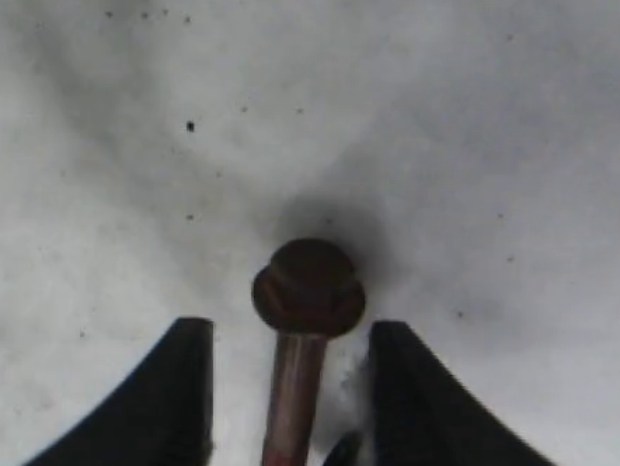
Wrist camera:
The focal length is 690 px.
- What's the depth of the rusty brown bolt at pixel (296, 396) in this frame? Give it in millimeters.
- 134mm.
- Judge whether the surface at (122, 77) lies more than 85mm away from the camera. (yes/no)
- Yes.
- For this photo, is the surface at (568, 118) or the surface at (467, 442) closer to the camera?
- The surface at (467, 442).
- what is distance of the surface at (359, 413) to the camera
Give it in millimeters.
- 147mm.
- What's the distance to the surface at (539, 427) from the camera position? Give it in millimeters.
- 136mm.
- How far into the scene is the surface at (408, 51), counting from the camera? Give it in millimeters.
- 108mm.
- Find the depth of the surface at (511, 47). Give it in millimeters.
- 104mm.
